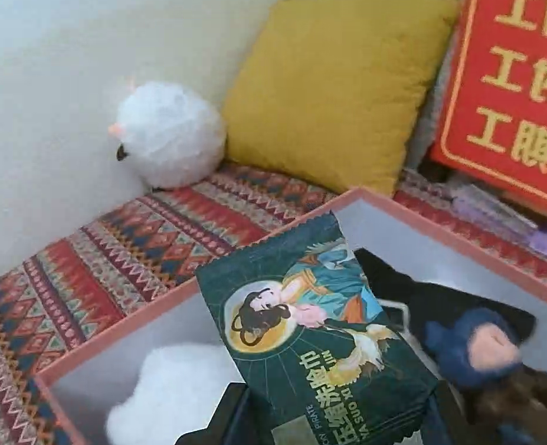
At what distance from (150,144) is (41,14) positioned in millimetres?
278

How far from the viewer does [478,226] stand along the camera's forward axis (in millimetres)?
557

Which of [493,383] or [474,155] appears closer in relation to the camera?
[493,383]

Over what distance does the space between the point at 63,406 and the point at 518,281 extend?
0.35m

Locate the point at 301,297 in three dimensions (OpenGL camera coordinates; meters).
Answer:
(0.007, -0.019, -0.112)

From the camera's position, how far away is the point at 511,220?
1.770ft

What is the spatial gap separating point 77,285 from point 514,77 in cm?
64.4

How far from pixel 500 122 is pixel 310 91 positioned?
290 mm

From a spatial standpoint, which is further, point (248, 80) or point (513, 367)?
point (248, 80)

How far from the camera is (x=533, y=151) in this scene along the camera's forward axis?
52.3cm

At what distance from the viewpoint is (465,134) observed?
0.59 meters

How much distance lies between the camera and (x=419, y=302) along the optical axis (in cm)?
29.3

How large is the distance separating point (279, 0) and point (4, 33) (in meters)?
0.53

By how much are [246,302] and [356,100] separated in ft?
1.83

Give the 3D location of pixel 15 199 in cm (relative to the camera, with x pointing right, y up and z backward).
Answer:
(-40.6, 4.6, -59.5)

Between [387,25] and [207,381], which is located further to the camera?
[387,25]

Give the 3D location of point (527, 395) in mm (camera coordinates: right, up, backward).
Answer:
(144, -97, -203)

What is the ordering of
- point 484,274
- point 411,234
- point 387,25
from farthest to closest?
1. point 387,25
2. point 411,234
3. point 484,274

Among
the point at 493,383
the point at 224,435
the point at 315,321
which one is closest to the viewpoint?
the point at 224,435

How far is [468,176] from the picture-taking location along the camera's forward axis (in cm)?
64.8

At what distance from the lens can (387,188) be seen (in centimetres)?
60.9

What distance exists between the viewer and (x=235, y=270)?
124 mm

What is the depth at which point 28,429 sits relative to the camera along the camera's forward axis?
34.9 cm
